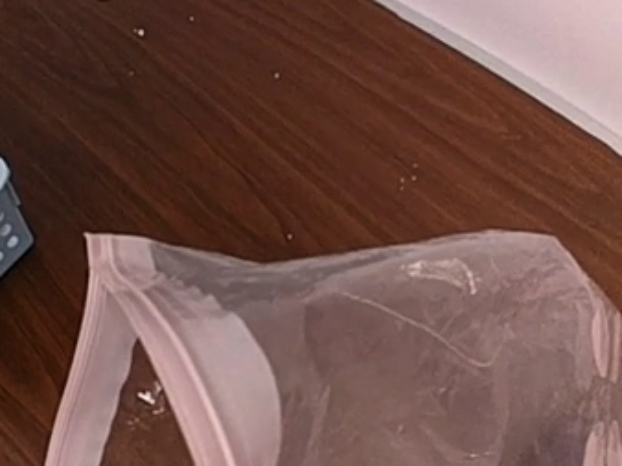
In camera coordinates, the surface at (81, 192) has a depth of 42.8 cm.
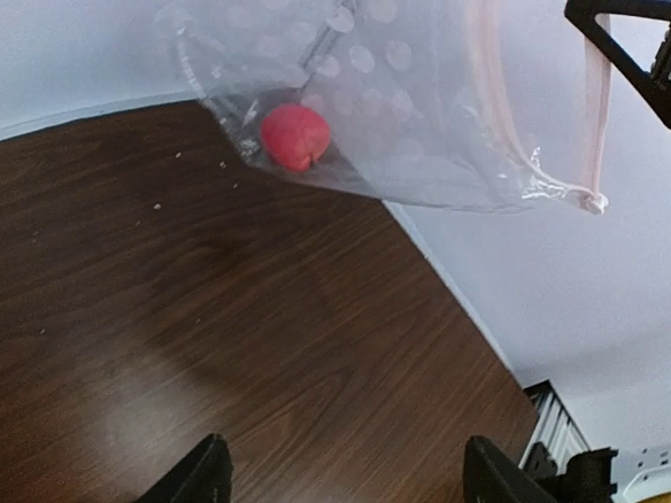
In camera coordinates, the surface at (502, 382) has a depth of 52.9 cm.
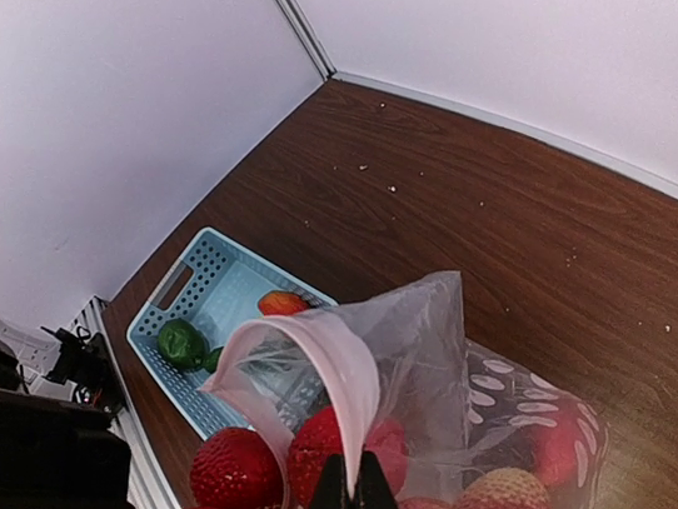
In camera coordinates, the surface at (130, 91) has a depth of 67.5 cm.
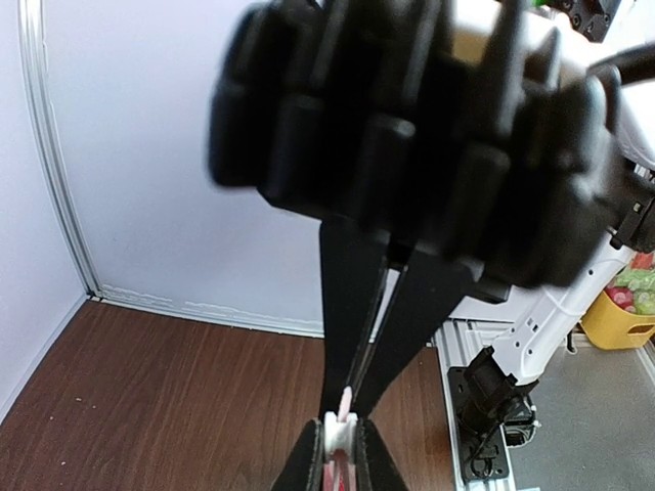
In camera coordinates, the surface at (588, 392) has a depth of 47.7 cm.
